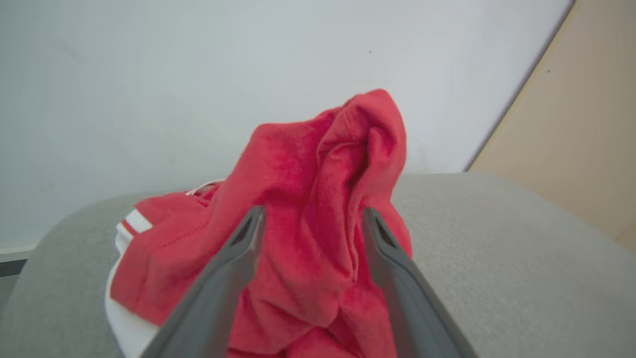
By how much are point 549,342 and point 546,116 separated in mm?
809

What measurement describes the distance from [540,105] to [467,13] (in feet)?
1.272

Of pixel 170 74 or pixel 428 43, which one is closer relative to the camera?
pixel 170 74

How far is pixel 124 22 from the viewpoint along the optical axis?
32.4 cm

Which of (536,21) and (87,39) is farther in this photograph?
(536,21)

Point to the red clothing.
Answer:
(308,164)

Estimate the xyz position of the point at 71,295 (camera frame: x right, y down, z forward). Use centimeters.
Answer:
(-18.0, 7.1, 16.8)

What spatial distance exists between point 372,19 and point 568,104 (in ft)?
2.132

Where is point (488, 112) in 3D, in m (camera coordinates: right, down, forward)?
(0.593, -0.300, 0.825)

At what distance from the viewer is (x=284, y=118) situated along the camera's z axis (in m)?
0.525

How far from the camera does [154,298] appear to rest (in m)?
0.115

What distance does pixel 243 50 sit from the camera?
1.360ft

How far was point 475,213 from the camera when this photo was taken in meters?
0.382

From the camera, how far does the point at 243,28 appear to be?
39.5 cm

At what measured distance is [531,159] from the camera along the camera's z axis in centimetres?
76.3

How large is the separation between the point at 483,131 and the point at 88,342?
3.622ft

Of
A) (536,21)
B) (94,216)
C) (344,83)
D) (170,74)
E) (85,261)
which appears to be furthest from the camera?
(536,21)

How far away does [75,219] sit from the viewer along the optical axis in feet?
0.771
